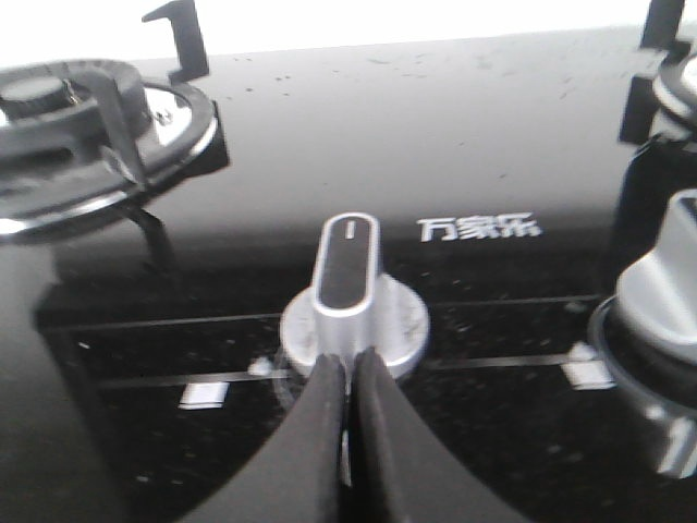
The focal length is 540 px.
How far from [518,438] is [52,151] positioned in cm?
26.1

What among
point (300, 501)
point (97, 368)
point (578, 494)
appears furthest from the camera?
point (97, 368)

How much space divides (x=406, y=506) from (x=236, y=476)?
0.86 inches

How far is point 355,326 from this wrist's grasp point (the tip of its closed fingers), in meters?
0.021

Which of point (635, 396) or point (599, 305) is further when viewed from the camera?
point (599, 305)

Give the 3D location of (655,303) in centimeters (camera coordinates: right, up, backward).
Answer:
(8.7, -1.8, -15.3)

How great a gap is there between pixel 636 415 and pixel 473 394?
4.3 cm

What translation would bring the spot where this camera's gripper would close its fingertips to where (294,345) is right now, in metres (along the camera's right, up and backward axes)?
(-0.015, 0.002, -0.038)

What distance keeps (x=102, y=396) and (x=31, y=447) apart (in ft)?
0.074

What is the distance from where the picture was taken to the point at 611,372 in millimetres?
160

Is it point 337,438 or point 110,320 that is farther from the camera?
point 110,320

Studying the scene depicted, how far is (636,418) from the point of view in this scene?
147mm

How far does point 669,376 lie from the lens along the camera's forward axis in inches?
6.16

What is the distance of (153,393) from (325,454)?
4.34 inches

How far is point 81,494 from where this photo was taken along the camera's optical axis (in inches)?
5.60

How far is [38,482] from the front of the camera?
0.146m

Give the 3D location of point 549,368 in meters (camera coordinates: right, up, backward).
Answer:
(0.060, -0.039, -0.163)

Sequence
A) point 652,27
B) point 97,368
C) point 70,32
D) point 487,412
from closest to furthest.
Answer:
point 487,412
point 97,368
point 652,27
point 70,32

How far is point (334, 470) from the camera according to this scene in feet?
0.237

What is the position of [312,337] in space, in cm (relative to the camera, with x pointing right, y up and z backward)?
(-1.1, -2.8, -15.4)

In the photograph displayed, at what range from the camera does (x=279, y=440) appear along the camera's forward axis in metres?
0.078

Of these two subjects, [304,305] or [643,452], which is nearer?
[643,452]

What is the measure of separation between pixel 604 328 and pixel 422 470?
0.410ft

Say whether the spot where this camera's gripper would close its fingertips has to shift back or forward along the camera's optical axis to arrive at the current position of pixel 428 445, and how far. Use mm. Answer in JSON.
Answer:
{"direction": "back", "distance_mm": 37}

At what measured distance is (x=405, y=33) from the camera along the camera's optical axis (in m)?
0.547

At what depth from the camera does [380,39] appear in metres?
0.534

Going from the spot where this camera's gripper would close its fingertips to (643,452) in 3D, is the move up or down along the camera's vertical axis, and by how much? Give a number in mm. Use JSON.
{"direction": "down", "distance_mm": 22}
